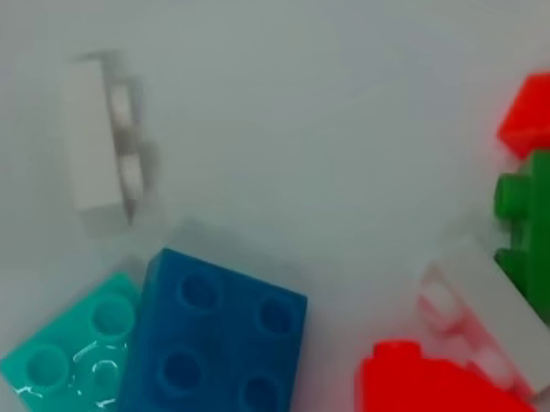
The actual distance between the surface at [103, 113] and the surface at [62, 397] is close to 59 mm.
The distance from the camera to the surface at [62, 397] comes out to 191 mm.
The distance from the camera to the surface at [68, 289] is 205 mm.
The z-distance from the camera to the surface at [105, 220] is 205 mm.
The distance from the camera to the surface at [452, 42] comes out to 226 mm.
